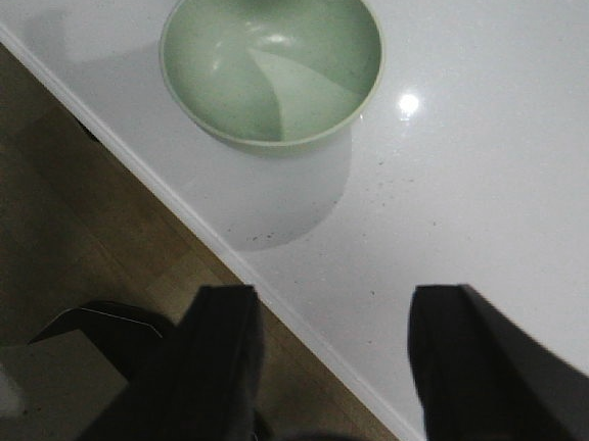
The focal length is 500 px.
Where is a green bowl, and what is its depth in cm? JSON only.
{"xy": [271, 47], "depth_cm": 35.1}
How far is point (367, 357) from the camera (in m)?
0.299
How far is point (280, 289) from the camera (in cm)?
31.1
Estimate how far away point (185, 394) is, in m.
0.079
